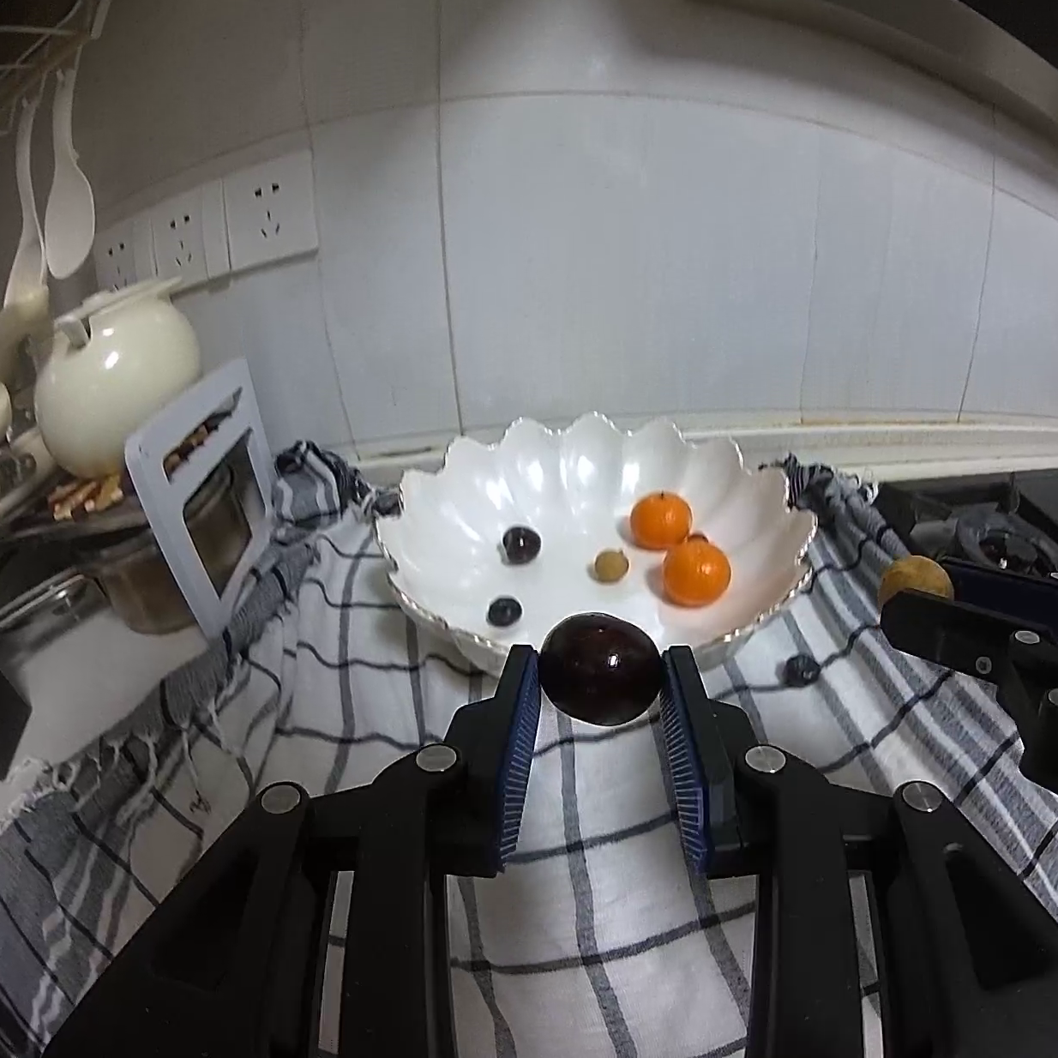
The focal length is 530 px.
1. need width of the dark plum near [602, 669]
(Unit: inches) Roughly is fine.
1
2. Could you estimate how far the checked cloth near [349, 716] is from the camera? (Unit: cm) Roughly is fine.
27
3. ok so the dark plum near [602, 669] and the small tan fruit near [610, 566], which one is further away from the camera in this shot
small tan fruit
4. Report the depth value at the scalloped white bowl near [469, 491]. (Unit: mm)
401
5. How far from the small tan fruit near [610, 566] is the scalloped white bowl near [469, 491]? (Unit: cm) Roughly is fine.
13
